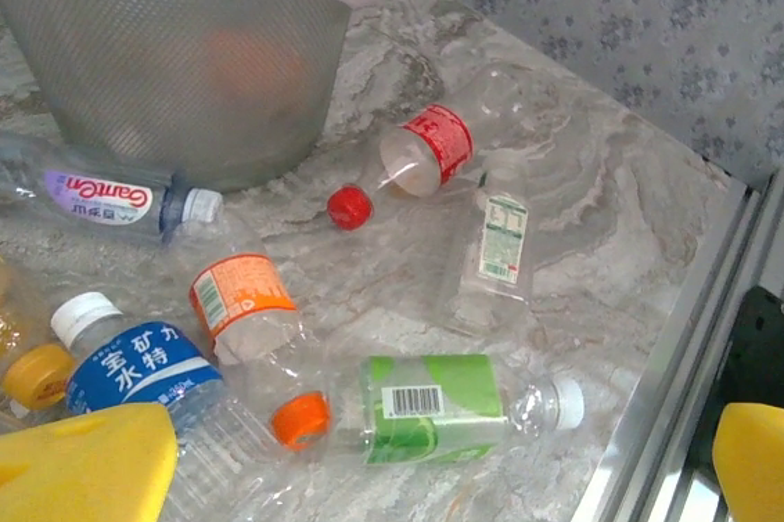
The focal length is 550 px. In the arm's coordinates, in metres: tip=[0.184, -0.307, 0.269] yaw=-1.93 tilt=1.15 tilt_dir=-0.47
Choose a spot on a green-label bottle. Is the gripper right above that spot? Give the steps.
Green-label bottle: at (430, 405)
Spot straight below the gripper: below the image
Error right in the image ≈ 0.042 m
Error up in the image ≈ 0.084 m
Image right, in the arm's axes = (cos(yaw), sin(yaw)) = (cos(-1.93), sin(-1.93)) = (-0.352, -0.936)
Image up, in the arm's axes = (-sin(yaw), cos(yaw)) = (0.936, -0.352)
Move = error right × image right + error up × image up = 0.042 × (-0.352, -0.936) + 0.084 × (0.936, -0.352) = (0.064, -0.069) m
Target = tip + move = (0.184, -0.307) + (0.064, -0.069) = (0.248, -0.376) m
Distance to move = √(0.064² + (-0.069)²) = 0.094 m
Lined up (within 0.02 m)? 0.094 ≥ 0.02, so no
